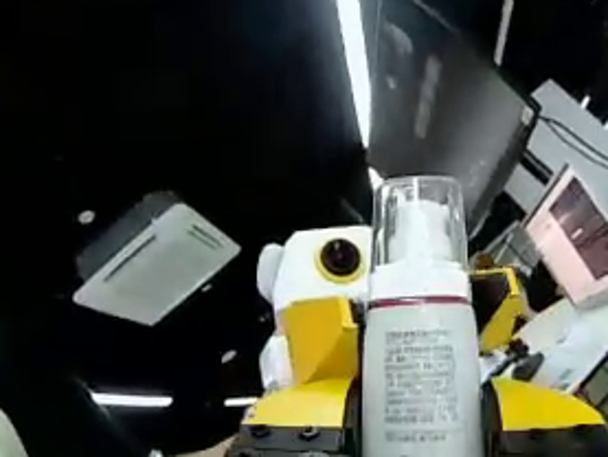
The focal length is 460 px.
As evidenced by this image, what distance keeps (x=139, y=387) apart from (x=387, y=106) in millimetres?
4662

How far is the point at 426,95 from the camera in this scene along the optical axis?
766mm

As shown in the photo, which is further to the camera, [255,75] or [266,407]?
[255,75]

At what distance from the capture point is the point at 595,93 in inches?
195.96

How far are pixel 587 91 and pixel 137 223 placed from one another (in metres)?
5.428

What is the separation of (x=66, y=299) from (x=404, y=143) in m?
3.037

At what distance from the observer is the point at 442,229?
126 millimetres

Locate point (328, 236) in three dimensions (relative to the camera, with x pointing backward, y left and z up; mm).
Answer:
(-264, -14, -4)

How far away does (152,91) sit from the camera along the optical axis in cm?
232.6

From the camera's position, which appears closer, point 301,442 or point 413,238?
point 301,442

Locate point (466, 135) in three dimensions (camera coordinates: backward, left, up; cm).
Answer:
(-72.8, -26.8, 15.5)

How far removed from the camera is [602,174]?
12.033 feet

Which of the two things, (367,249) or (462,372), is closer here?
(462,372)

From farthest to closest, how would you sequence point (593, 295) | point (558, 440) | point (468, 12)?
point (468, 12) → point (593, 295) → point (558, 440)

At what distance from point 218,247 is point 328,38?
1536mm

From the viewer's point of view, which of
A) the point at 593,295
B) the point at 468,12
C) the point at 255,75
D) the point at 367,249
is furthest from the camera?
the point at 468,12

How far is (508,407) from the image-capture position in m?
0.088

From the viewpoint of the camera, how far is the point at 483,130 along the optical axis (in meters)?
0.674

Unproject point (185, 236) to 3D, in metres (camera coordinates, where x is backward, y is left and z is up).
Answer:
(-2.896, 0.759, -0.059)

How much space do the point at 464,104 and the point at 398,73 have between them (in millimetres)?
174

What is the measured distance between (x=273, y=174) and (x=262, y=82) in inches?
32.68

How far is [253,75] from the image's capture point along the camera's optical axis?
8.489 feet

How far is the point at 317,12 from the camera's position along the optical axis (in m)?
2.436
